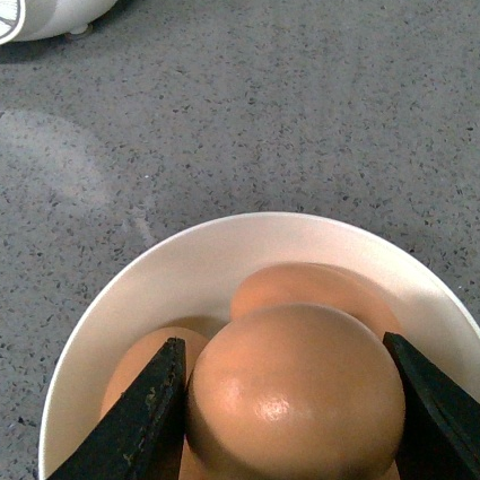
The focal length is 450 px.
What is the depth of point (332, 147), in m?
0.21
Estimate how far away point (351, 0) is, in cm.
27.2
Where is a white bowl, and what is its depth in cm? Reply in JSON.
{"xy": [182, 284], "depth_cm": 14.3}
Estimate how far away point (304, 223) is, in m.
0.13
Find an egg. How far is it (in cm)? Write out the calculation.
Pixel: (295, 402)
Endpoints: (186, 409), (403, 409)
Apparent size = 403 − 186 = 217 px
Physical size ≈ 3.9 cm
Distance = focal length × physical size ÷ apparent size = 450 × 3.9 ÷ 217 = 8.1 cm
